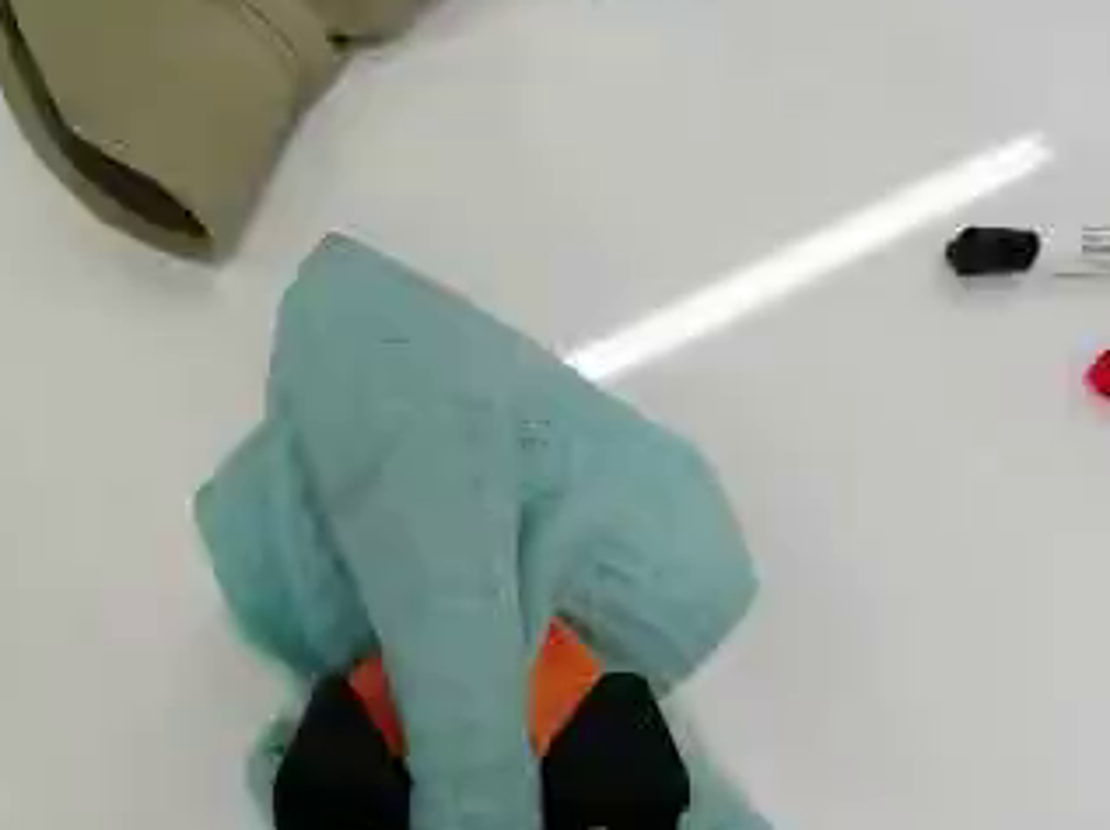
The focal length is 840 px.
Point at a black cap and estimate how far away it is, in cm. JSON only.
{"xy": [985, 250], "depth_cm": 31.9}
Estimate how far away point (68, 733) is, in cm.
27.5
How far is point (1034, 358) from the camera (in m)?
0.32
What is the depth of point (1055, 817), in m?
0.26
